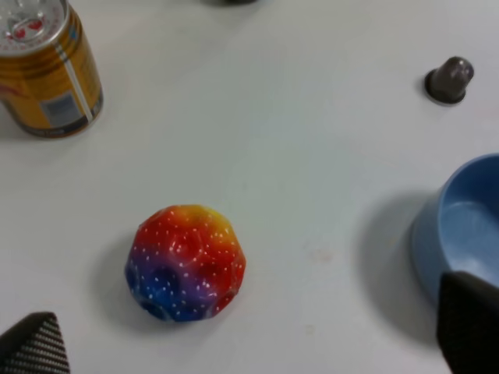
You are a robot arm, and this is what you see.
Along the viewing direction, how far away is the small grey cap located at (446, 83)?
=> 38.4 cm.
is the small grey cap located at (446, 83) thinner than 6.4 cm across
(Y/N)
=> Y.
